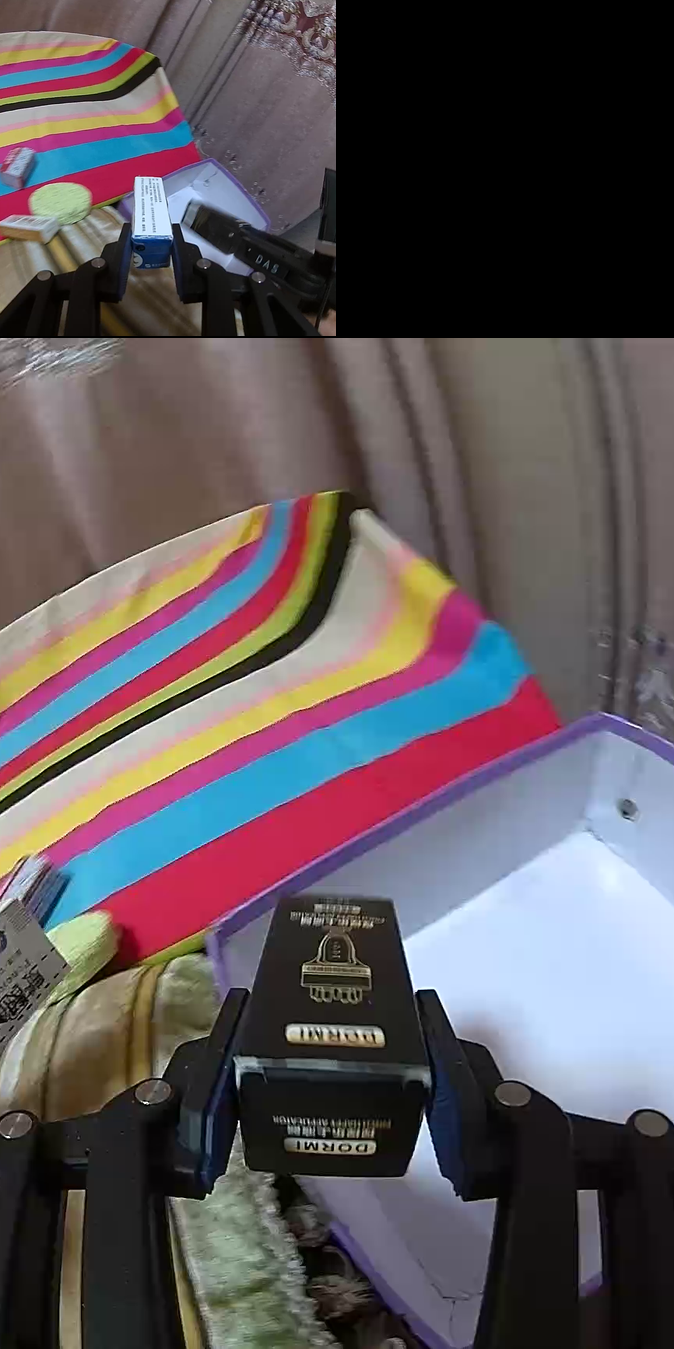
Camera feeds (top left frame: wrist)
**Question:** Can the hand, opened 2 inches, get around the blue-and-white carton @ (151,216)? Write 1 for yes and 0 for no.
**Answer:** 1

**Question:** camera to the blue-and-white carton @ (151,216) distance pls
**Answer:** 0.120 metres.

